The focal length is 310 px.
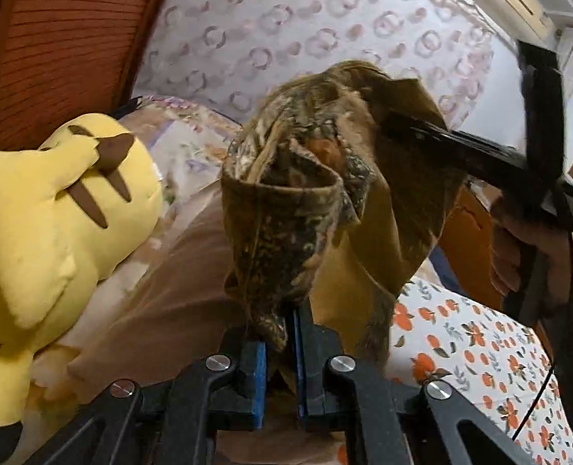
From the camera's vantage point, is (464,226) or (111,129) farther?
(464,226)

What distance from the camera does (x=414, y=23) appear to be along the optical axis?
1.537 m

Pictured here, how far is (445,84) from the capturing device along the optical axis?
1.742 m

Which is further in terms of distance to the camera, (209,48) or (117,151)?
(209,48)

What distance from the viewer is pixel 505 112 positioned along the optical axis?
5.963ft

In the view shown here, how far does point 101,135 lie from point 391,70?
1.880 meters

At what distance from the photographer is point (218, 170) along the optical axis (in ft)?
3.095

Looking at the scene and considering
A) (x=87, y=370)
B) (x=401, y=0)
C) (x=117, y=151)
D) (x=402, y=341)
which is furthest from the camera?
(x=401, y=0)

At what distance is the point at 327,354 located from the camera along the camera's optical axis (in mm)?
83

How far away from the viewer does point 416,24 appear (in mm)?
1537

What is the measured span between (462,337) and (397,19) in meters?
1.944

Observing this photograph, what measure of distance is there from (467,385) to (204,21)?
2.020 meters

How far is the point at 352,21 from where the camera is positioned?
155.7 centimetres

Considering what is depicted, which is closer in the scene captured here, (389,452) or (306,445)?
(389,452)

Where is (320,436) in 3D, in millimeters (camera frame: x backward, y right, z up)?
(-154, 20, -119)

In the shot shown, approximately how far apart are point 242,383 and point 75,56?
2.721ft

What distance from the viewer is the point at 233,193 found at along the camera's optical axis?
0.287 ft

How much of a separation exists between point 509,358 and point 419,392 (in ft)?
1.392

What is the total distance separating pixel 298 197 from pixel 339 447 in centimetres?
17.3

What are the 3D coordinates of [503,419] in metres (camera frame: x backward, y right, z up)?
(-0.241, 0.244, -0.211)

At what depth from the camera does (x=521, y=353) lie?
14.62 inches

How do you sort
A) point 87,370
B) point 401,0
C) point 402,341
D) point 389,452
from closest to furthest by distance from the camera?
point 389,452 → point 87,370 → point 402,341 → point 401,0

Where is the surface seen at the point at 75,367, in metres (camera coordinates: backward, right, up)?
(-0.136, -0.119, -0.077)
